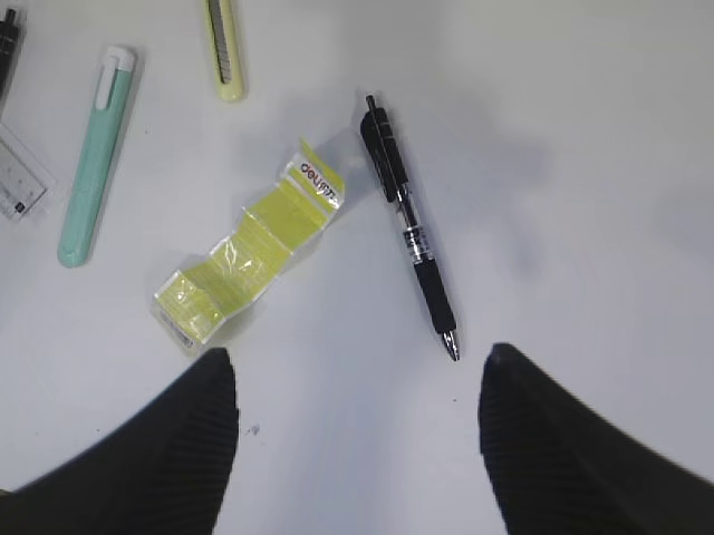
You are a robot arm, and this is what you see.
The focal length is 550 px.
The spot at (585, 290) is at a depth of 28cm.
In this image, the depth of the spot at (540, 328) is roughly 28cm.
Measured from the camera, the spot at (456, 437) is 29cm away.
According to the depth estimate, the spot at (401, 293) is 29cm from the camera.
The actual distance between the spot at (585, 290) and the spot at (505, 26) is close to 14cm.
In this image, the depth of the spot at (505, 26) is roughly 29cm.
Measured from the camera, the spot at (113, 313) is 32cm away.
